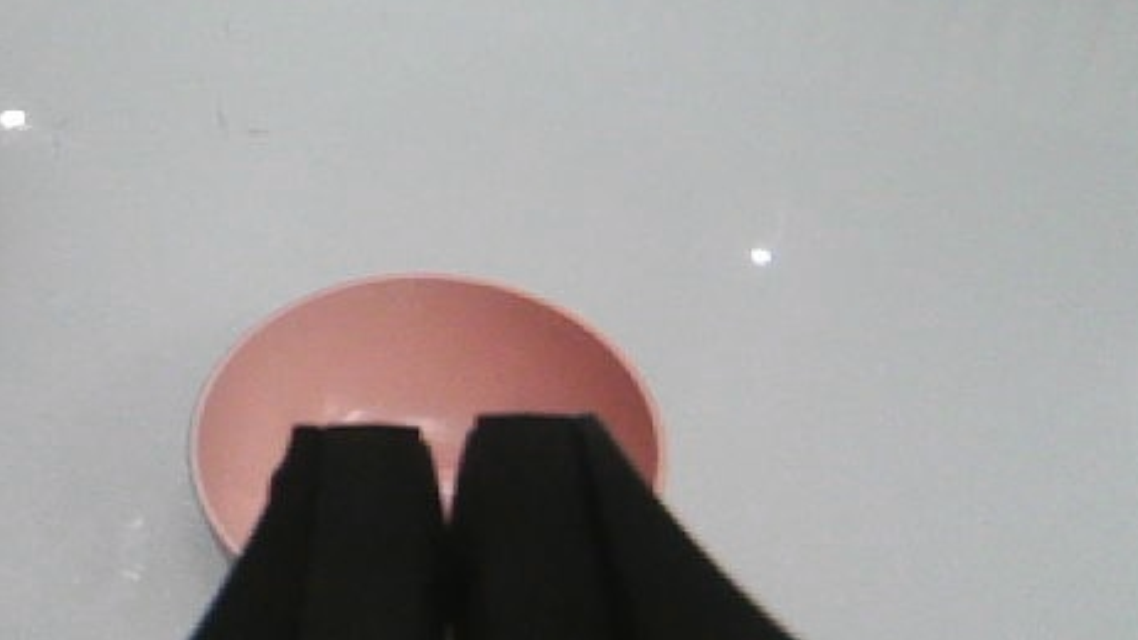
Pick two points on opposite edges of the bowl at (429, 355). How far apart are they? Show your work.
Actual size ≈ 13.3 cm
Edge pixels: (193, 431), (629, 365)
Apparent size = √((629 - 193)² + (431 - 365)²) = 441 px
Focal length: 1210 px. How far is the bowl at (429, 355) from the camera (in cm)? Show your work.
Distance from the camera = focal length × actual size / apparent size = 1210 × 13.3 / 441 = 36.5 cm
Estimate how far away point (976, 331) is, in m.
0.475
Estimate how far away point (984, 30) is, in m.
0.683
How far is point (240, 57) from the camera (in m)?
0.637
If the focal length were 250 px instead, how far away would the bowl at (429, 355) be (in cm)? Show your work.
Distance from the camera = focal length × actual size / apparent size = 250 × 13.3 / 441 = 7.5 cm
